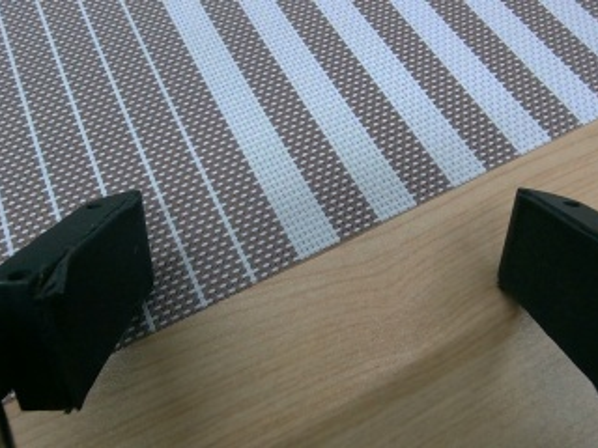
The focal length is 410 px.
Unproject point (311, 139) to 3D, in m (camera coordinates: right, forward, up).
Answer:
(0.003, 0.114, 0.024)

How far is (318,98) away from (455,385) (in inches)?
3.32

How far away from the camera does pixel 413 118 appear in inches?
4.59

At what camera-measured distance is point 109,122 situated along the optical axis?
0.383 feet

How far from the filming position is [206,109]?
0.12 meters

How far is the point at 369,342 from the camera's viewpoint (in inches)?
3.63

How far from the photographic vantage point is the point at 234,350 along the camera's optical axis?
9.2cm

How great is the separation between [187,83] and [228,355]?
0.264 feet

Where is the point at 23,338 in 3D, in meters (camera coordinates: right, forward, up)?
(-0.041, 0.060, -0.017)

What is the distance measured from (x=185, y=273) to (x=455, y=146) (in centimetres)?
8.0

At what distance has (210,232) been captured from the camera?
0.338 ft

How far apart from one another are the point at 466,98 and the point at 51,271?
11.4cm

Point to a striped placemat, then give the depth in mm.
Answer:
(262, 120), 117 mm

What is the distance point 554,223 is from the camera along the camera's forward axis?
0.07 meters

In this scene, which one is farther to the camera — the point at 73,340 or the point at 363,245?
the point at 363,245

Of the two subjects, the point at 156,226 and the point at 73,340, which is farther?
the point at 156,226

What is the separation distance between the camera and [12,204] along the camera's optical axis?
0.11 metres

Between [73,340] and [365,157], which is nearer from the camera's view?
[73,340]
